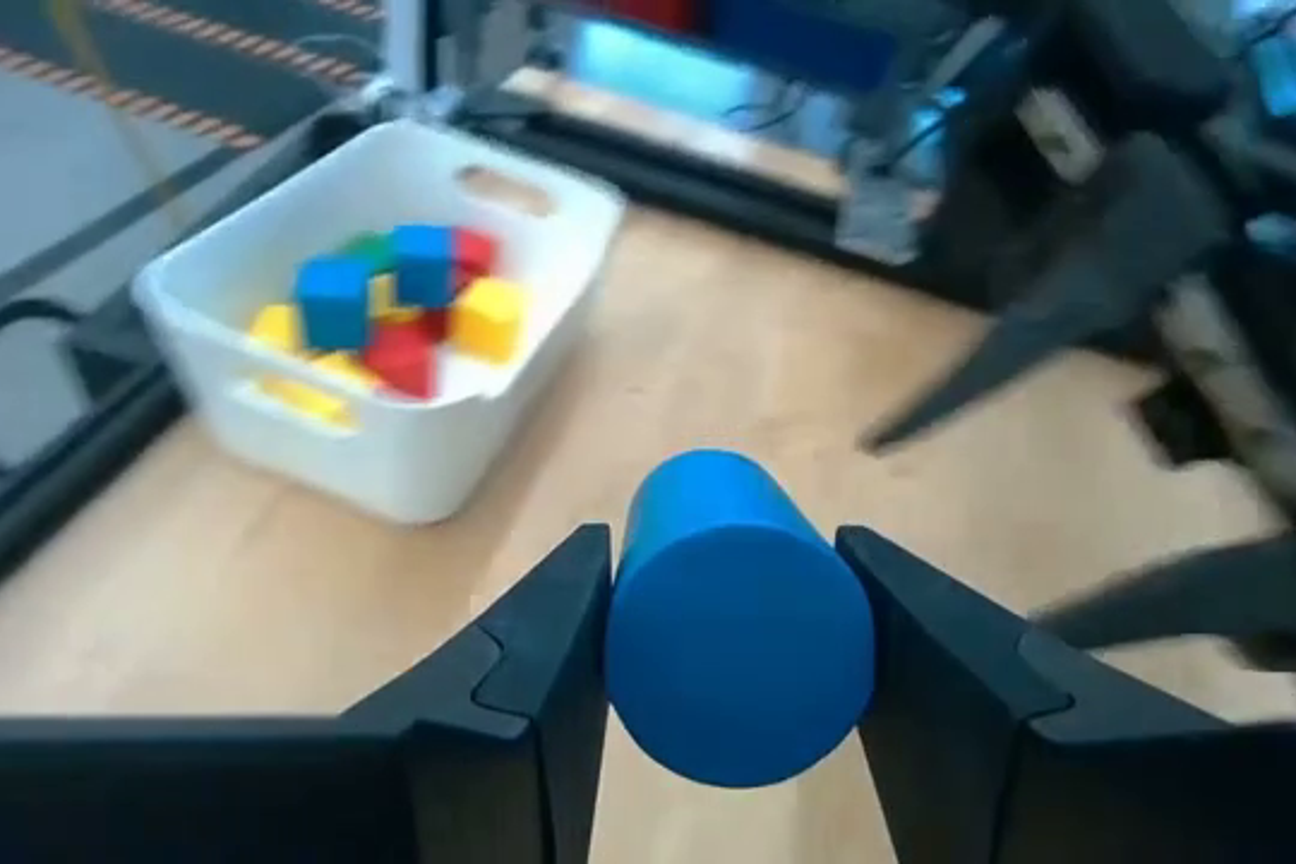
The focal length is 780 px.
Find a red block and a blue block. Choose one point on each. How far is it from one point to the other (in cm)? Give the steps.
Red block: pixel (399, 351), depth ≈ 35.8 cm
Blue block: pixel (337, 274), depth ≈ 33.9 cm
Difference in the image plane ≈ 3.8 cm
Depth difference = 35.8 - 33.9 = 1.9 cm
Distance = √(difference in the image plane² + depth difference²) = √(3.8² + 1.9²) = 4.2 cm
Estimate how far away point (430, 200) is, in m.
0.43
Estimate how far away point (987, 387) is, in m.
0.15
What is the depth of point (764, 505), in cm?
9.1
